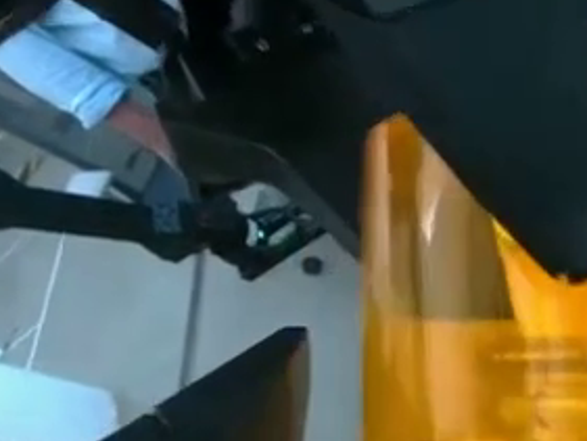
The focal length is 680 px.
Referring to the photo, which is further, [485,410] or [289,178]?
[289,178]

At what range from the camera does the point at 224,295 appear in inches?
99.98

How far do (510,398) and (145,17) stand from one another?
0.334 feet

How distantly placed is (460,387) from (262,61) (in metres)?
0.091

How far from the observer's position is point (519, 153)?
7.4cm

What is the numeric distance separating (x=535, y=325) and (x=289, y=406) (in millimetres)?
36

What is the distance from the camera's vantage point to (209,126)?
13.9 cm

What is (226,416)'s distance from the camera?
0.247 ft

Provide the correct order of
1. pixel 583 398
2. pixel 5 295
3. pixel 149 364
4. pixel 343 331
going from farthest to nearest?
pixel 5 295
pixel 149 364
pixel 343 331
pixel 583 398

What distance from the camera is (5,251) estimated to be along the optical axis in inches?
132.82

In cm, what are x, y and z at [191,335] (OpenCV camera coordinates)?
(-36.7, 42.9, 261.3)

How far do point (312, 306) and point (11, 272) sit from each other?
1.776m

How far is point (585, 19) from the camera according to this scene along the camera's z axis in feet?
0.253

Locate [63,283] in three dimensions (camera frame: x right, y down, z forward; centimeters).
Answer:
(-118.3, 33.3, 380.9)

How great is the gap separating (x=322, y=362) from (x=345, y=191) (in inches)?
73.74

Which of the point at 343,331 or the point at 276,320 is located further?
the point at 276,320

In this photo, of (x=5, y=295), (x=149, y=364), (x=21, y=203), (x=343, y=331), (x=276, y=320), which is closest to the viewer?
(x=21, y=203)

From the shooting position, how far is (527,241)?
0.074 metres

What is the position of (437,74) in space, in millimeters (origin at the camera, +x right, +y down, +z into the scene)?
(16, -16, 75)

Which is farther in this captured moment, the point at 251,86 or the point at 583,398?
the point at 251,86

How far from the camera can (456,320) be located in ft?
0.258

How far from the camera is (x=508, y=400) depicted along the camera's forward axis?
0.074 metres
